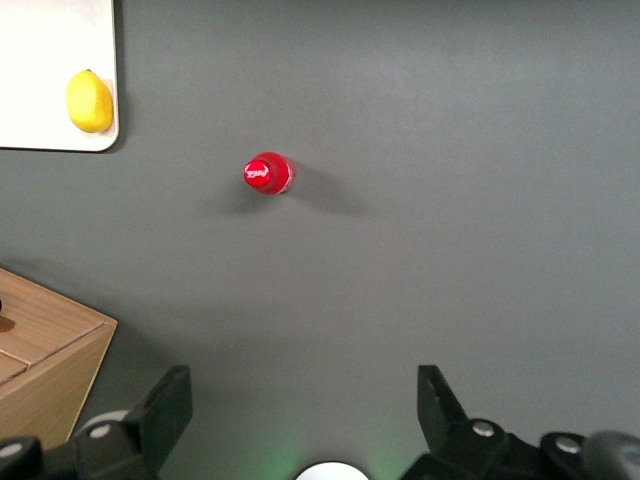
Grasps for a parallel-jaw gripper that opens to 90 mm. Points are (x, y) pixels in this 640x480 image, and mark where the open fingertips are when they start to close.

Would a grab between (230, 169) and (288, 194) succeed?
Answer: Yes

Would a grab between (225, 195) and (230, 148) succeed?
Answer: No

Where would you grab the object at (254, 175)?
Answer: [[266, 198], [267, 150]]

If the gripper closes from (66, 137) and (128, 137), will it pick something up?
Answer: No

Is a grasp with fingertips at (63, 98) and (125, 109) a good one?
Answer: Yes

